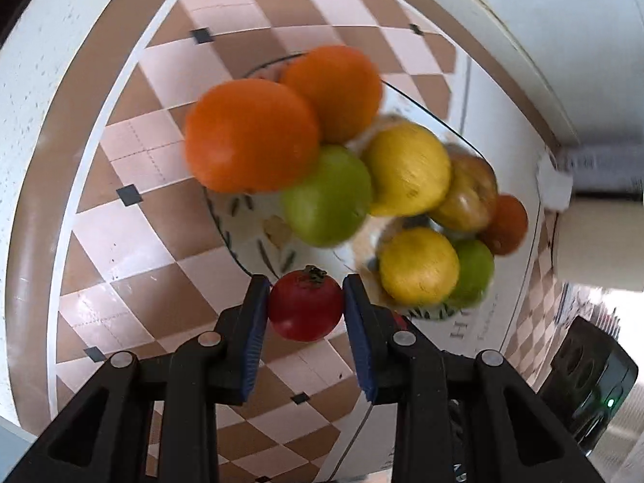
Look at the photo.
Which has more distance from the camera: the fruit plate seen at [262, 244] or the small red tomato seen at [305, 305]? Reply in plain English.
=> Of the small red tomato seen at [305, 305] and the fruit plate seen at [262, 244], the one with the larger depth is the fruit plate.
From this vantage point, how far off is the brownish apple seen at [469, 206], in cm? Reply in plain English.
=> Measured from the camera, the brownish apple seen at [469, 206] is 18.8 cm away.
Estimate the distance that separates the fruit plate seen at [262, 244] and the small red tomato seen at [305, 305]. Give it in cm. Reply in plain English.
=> A straight line from the fruit plate seen at [262, 244] to the small red tomato seen at [305, 305] would be 8.1 cm long.
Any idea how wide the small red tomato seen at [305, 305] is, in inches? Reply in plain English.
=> Edge to edge, the small red tomato seen at [305, 305] spans 1.2 in.
